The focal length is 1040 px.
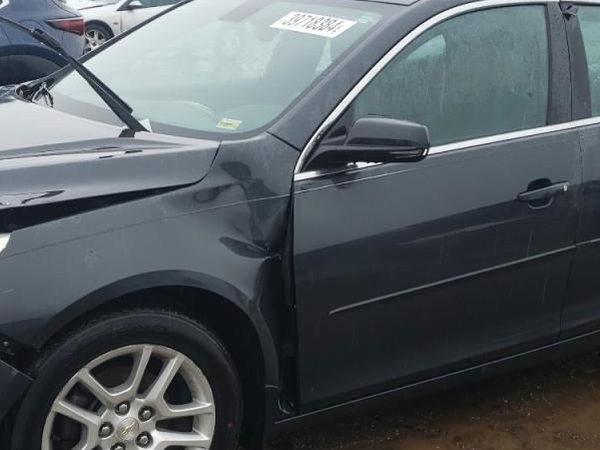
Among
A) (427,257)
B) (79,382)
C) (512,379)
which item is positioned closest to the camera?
(79,382)

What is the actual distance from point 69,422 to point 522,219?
1712mm

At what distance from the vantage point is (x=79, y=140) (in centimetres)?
320

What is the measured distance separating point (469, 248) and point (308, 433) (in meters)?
0.96

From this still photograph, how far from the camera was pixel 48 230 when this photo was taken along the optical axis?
9.09ft

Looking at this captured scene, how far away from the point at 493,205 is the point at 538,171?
0.25m

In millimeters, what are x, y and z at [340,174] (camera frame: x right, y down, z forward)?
(123, -153, 3259)

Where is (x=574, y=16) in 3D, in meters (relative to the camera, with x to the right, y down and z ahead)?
(1.01, -0.77, 3.96)

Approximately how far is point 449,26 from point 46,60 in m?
4.11

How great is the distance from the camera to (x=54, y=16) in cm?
741

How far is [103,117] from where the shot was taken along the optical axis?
3539mm

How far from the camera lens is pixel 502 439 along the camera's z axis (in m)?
3.94

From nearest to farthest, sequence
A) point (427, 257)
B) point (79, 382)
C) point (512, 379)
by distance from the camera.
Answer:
point (79, 382), point (427, 257), point (512, 379)

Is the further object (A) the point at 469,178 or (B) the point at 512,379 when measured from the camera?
(B) the point at 512,379

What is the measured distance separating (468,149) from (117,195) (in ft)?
4.15

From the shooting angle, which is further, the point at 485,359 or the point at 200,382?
the point at 485,359

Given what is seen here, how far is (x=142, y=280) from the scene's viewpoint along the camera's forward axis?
2.86 m

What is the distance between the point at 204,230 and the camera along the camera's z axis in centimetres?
301

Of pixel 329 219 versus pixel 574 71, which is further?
pixel 574 71

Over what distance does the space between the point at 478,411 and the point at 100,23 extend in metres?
14.1

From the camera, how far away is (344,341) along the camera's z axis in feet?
10.9

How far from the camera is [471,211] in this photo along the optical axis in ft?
11.5

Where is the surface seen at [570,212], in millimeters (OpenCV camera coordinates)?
(965, -40, 3785)
